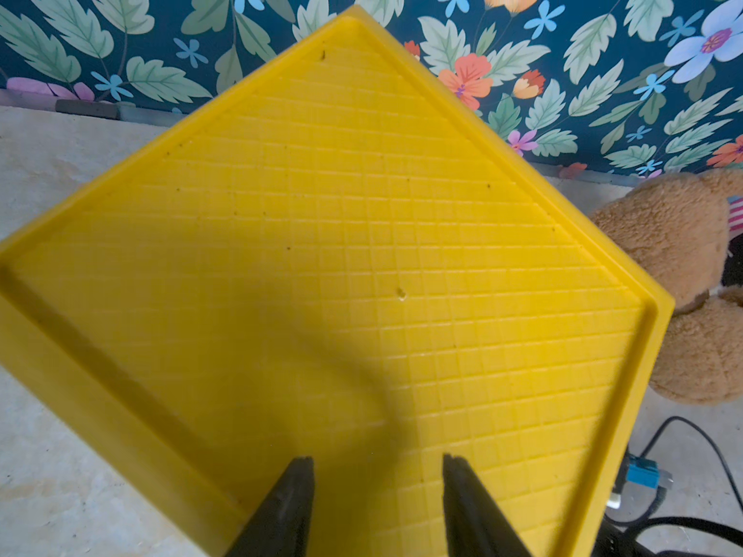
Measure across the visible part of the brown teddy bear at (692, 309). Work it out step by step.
True size ≈ 22.8 cm
Opposite edges: (677, 174), (703, 404)
Size in the image = √((703 − 677)² + (404 − 174)²) = 231 px
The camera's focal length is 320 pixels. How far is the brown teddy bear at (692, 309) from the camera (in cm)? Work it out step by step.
Distance = focal length × true size ÷ size in the image = 320 × 22.8 ÷ 231 = 31.6 cm
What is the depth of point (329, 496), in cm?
9.7
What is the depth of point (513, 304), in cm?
13.5
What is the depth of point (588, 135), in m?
0.46
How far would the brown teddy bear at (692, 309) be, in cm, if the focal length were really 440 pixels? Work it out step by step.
Distance = focal length × true size ÷ size in the image = 440 × 22.8 ÷ 231 = 43.4 cm
